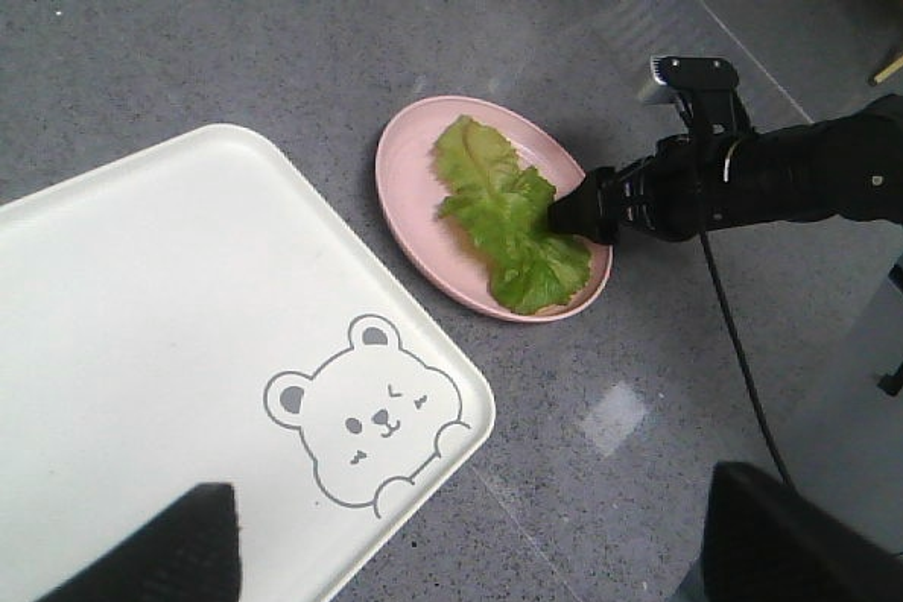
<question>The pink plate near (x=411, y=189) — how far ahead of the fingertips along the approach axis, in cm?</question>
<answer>44.3 centimeters</answer>
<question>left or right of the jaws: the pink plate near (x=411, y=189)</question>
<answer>left</answer>
